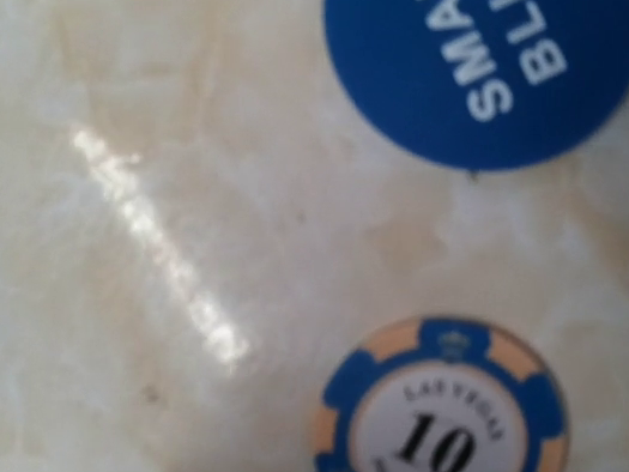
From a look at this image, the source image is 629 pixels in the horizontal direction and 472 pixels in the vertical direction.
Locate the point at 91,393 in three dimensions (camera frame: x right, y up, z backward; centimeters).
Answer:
(-4.0, -2.8, -10.5)

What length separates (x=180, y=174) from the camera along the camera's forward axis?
0.324ft

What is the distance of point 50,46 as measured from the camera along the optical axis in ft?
0.33

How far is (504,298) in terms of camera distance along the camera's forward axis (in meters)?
0.09

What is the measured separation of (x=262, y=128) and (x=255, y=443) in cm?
5.2

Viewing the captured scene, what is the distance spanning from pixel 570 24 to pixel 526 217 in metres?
0.03

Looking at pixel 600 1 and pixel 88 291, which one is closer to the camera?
pixel 600 1

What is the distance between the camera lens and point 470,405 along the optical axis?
0.09 m

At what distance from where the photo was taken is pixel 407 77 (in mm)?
88

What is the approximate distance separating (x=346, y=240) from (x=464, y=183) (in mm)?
20

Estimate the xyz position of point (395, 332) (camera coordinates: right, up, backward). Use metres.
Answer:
(0.013, -0.015, -0.094)

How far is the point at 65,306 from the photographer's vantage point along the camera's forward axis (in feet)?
0.34

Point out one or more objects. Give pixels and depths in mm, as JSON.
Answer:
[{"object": "button", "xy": [485, 50], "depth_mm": 86}]

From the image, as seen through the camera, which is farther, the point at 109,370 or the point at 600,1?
the point at 109,370

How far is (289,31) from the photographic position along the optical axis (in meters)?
0.09

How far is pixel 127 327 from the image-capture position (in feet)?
0.34

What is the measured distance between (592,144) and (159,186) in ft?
0.23
